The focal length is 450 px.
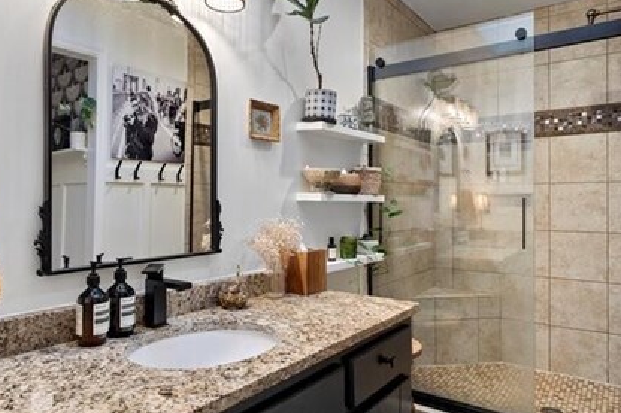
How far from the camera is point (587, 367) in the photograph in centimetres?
312

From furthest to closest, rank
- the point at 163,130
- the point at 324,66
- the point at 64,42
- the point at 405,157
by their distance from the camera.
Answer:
1. the point at 405,157
2. the point at 324,66
3. the point at 163,130
4. the point at 64,42

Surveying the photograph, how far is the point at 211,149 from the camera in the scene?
1690 millimetres

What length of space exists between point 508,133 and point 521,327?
3.47ft

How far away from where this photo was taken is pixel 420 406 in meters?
2.53

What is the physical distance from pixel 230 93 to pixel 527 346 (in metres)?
2.00

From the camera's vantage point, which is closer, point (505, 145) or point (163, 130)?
point (163, 130)

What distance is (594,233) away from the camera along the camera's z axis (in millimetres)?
3113

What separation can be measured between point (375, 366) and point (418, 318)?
134 centimetres

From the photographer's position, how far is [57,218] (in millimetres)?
1227

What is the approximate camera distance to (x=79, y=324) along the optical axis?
3.90 feet

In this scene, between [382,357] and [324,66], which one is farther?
[324,66]

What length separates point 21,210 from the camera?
1.16 metres

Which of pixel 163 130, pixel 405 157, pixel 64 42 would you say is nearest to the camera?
pixel 64 42

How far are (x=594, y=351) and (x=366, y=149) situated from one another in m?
2.07

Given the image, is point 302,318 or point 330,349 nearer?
point 330,349

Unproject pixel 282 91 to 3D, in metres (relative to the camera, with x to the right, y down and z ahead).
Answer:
(-0.13, -0.53, 2.08)

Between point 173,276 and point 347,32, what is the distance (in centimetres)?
175

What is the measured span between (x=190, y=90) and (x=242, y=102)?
0.28 meters

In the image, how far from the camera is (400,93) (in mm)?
2769

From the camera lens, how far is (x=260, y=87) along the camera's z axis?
6.37ft

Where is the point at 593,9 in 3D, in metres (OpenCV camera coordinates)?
(1.91, -1.34, 3.12)

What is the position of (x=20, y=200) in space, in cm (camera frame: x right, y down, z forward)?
(-77, -2, 115)
